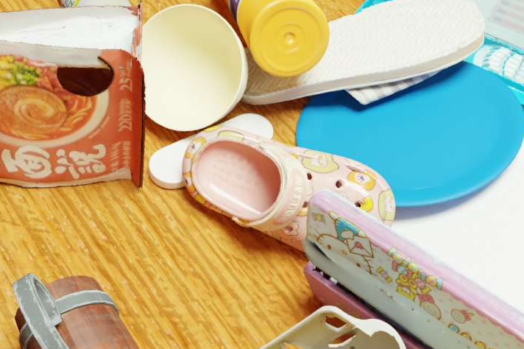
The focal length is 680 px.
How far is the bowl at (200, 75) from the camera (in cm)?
66.9
